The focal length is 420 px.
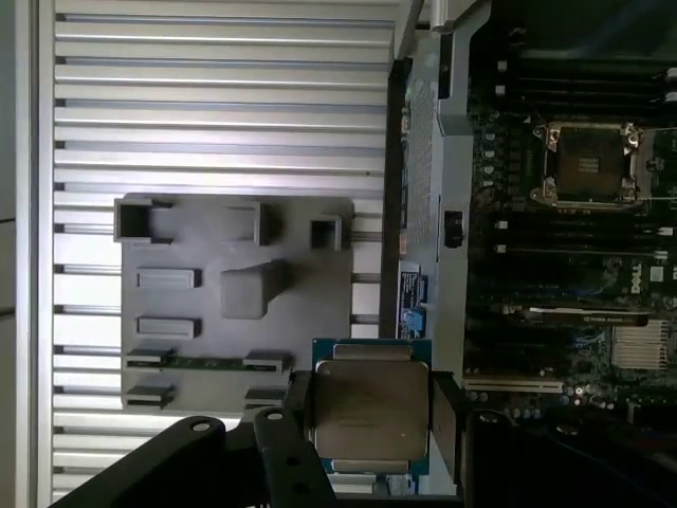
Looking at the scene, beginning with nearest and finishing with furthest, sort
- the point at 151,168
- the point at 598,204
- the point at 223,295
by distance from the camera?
the point at 223,295 < the point at 598,204 < the point at 151,168

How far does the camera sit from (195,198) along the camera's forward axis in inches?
15.38

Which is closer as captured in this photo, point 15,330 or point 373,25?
point 373,25

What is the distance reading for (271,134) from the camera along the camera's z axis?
39.3 cm

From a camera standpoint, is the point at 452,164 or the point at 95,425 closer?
the point at 452,164

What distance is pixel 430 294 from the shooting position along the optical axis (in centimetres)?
24.2

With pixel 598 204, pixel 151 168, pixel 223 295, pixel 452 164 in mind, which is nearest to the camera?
pixel 452 164

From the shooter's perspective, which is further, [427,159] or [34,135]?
[34,135]

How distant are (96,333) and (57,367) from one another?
5.5cm

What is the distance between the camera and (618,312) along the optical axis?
0.306m

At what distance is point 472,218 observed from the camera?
0.376 meters

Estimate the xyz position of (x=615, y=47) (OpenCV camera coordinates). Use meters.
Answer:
(0.231, -0.177, 0.346)

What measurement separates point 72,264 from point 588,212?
486 millimetres

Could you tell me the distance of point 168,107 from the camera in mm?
394

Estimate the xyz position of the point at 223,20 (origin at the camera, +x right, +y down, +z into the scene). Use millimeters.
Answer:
(-109, -224, 390)

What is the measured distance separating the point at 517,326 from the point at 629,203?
14.8cm

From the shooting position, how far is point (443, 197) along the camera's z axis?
223 millimetres

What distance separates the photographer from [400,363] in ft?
0.512

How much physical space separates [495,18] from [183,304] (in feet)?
1.167

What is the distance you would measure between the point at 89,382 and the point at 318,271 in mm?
253

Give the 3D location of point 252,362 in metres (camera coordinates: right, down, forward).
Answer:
(-0.078, 0.093, 0.374)

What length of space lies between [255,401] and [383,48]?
13.61 inches

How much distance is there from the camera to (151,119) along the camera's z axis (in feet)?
1.296
